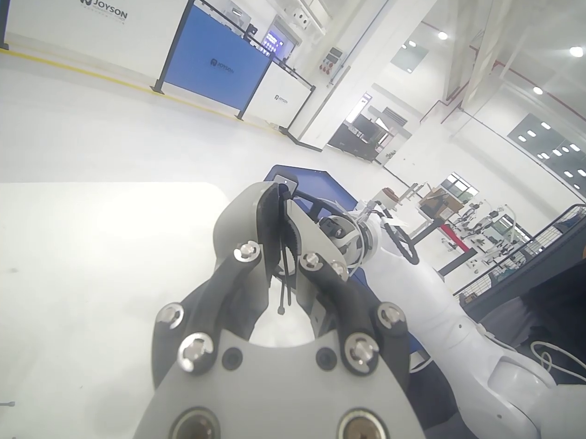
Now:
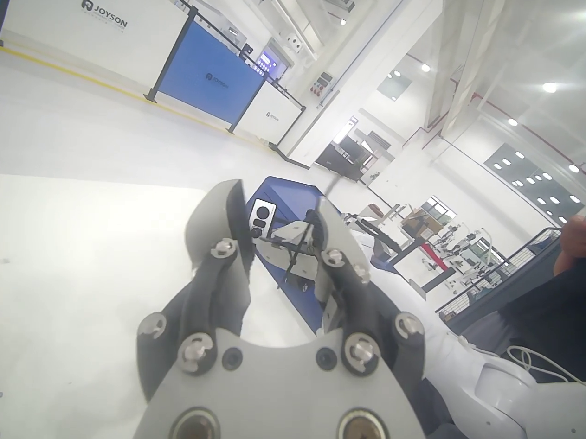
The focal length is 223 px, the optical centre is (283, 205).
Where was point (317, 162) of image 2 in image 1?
[330, 143]
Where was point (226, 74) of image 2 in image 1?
[231, 58]
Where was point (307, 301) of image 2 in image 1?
hidden
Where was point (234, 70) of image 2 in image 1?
[239, 53]
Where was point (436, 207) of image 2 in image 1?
[456, 184]
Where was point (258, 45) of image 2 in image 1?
[263, 24]
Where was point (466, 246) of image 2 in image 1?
[488, 224]
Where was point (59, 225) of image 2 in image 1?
[67, 230]
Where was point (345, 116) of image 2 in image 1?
[357, 93]
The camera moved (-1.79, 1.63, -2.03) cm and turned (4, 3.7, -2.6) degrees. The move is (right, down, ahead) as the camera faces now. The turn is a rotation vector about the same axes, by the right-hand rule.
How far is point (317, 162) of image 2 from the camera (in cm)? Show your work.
Match in image 1: (330, 143)
Lens distortion: small
Corrected for the turn = (330, 143) rotated by (-4, -3.7, 2.6) degrees = (317, 162)
Shift in x = 317 - 317 = 0 px, too small to triangulate
Depth ≈ 602.0 cm
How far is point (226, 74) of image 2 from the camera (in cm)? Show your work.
Match in image 1: (231, 58)
Lens distortion: small
Corrected for the turn = (231, 58) rotated by (-4, -3.7, 2.6) degrees = (224, 75)
Shift in x = 224 - 226 = -2 px, too small to triangulate
Depth ≈ 315.5 cm
